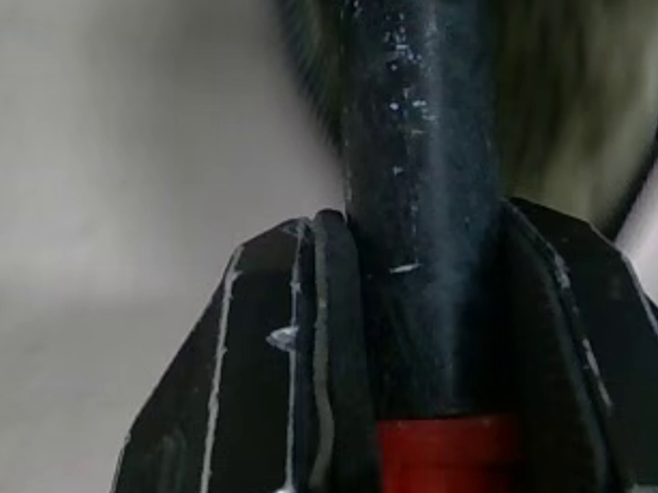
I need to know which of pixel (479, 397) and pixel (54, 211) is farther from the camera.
pixel (54, 211)
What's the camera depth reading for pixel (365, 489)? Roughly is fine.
0.06m
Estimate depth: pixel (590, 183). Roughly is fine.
0.12m
